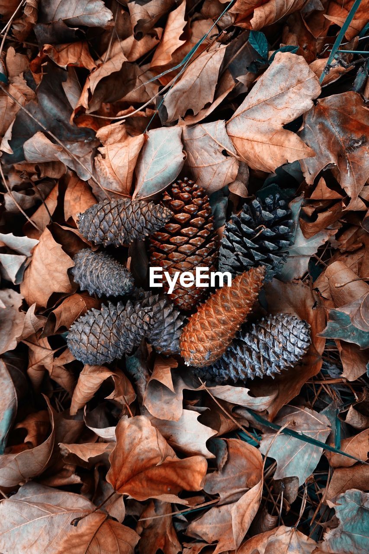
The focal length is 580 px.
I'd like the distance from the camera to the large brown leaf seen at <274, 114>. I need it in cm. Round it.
43 cm
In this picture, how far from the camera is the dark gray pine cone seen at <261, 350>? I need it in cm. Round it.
44 cm
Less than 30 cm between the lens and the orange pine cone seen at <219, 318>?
No
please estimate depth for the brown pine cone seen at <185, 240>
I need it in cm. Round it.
45 cm
